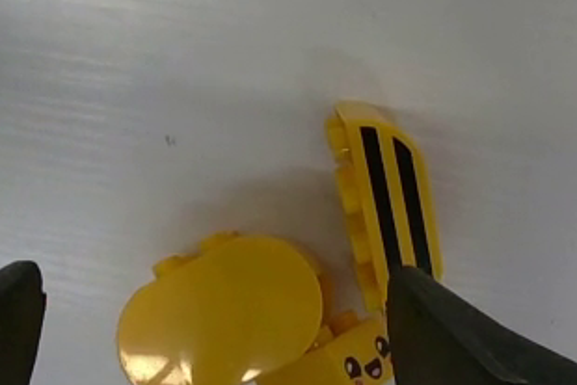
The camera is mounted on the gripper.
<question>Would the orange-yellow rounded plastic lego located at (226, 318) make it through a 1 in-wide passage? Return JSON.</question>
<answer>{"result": false}</answer>
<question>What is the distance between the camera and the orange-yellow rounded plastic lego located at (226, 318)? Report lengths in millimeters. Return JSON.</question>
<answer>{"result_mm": 207}</answer>
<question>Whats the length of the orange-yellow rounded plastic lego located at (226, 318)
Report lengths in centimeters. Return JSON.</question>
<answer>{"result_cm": 6.3}</answer>
